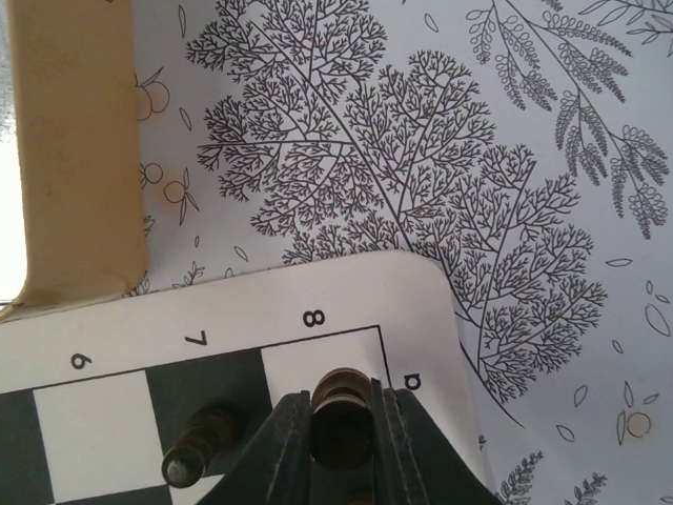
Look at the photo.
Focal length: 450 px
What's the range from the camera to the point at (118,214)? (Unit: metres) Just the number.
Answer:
0.127
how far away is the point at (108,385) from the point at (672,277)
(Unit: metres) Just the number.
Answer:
0.176
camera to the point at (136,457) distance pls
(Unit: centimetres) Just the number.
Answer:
14.0
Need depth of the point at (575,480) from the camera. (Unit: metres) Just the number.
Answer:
0.135
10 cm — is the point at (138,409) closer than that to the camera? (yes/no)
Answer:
No
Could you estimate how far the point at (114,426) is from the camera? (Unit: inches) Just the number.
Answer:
5.5
